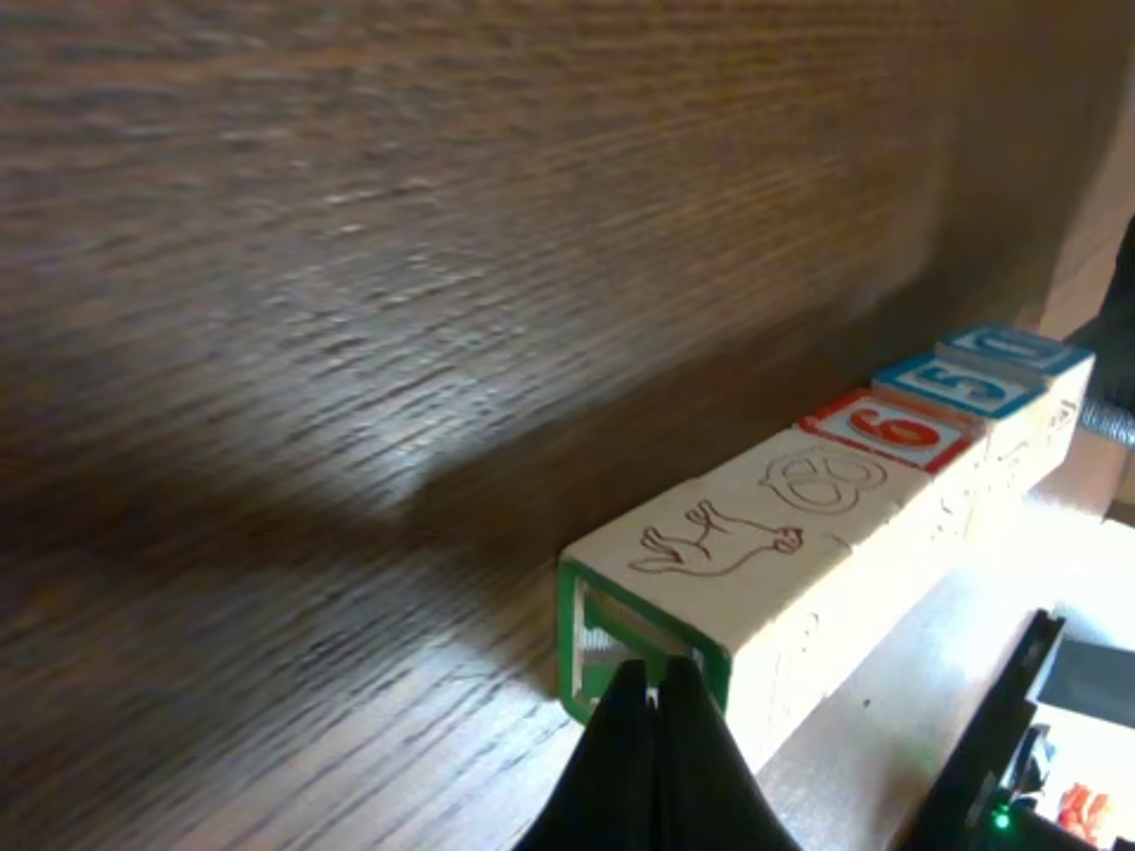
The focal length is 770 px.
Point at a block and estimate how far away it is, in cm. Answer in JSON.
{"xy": [760, 575], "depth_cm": 10.5}
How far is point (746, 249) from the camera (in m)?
0.12
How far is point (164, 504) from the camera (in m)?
0.07
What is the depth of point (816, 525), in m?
0.12
